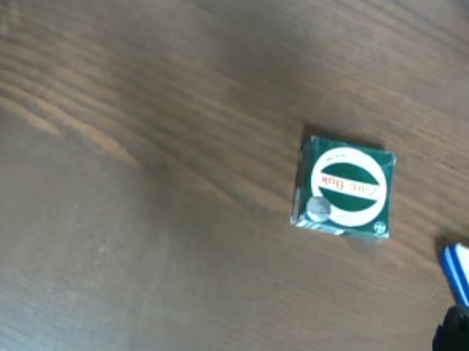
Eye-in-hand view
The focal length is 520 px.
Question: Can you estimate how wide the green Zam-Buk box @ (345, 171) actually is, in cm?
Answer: About 6.6 centimetres.

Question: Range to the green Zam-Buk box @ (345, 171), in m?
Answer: Close to 0.366 metres.

